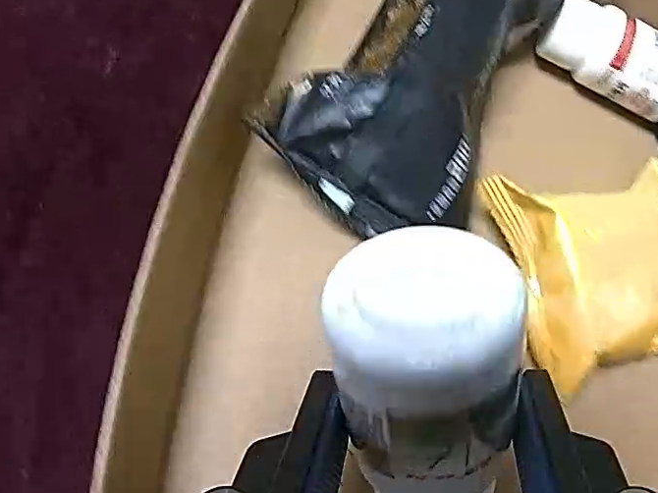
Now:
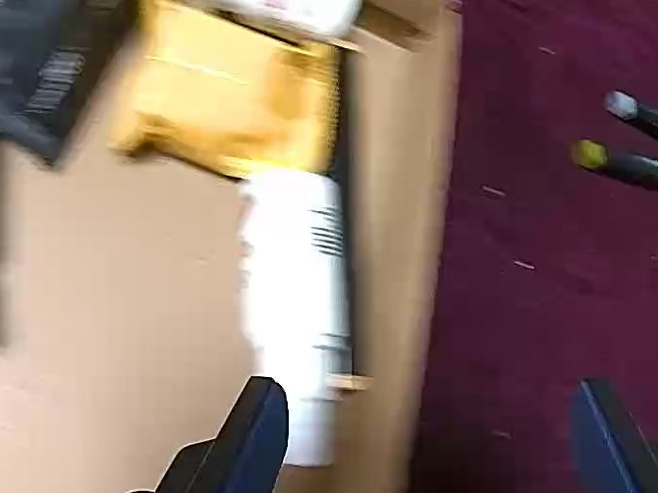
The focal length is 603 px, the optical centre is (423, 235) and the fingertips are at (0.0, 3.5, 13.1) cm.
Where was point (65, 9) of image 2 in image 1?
[448, 87]
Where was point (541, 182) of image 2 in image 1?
out of view
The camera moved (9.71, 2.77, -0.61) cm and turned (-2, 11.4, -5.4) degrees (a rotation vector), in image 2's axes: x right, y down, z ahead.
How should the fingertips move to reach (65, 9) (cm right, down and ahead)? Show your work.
In image 1: (448, 87)
Lens distortion: too large to triangulate
Depth by eye ≈ 16.4 cm
Right of the camera ≈ -11.9 cm
Down from the camera ≈ -7.5 cm
Offset = (right, down, depth) - fingertips = (-11.9, -7.5, 16.4) - (0.0, 3.5, 13.1) = (-11.9, -11.0, 3.3) cm
If I closed now, would that point be between the fingertips? no
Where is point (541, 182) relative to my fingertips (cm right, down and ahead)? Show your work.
In image 1: out of view, so can't triangulate
Depth by eye ≈ 30.9 cm
Right of the camera ≈ 6.2 cm
Down from the camera ≈ -2.8 cm
Offset = (right, down, depth) - fingertips = (6.2, -2.8, 30.9) - (0.0, 3.5, 13.1) = (6.2, -6.3, 17.8) cm
If I closed now, would that point be between the fingertips? no
